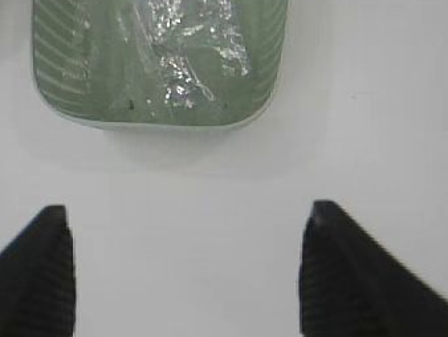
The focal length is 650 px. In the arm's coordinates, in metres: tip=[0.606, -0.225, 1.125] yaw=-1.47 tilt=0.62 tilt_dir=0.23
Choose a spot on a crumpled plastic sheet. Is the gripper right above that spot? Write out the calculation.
Crumpled plastic sheet: at (182, 45)
Spot straight below the gripper: (219, 212)
Offset right in the picture ≈ -0.024 m
Offset up in the picture ≈ 0.117 m
Picture right, in the arm's axes = (cos(yaw), sin(yaw)) = (cos(-1.47), sin(-1.47)) = (0.101, -0.995)
Picture up, in the arm's axes = (-sin(yaw), cos(yaw)) = (0.995, 0.101)
Move = offset right * picture right + offset up * picture up = -0.024 * (0.101, -0.995) + 0.117 * (0.995, 0.101) = (0.114, 0.036) m
New position = tip + move = (0.606, -0.225) + (0.114, 0.036) = (0.720, -0.189) m
Distance to move = sqrt(0.114^2 + 0.036^2) = 0.120 m
Lined up (within 0.02 m)? 0.120 >= 0.02, so no
